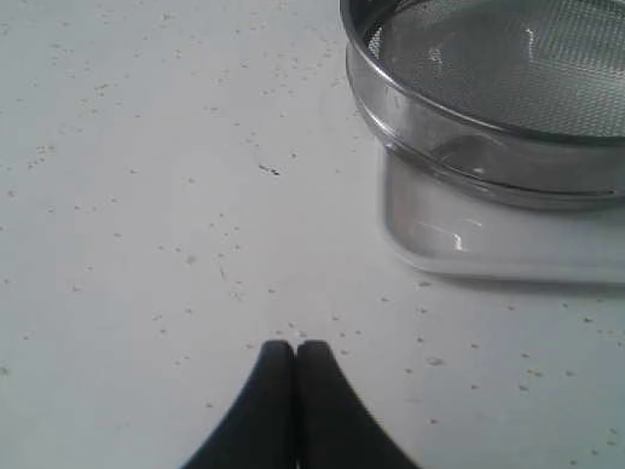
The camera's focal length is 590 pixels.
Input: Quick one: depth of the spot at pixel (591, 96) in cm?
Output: Roughly 32.2 centimetres
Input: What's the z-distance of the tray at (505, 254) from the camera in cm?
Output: Roughly 27.6 centimetres
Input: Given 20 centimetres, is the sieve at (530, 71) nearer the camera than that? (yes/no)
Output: No
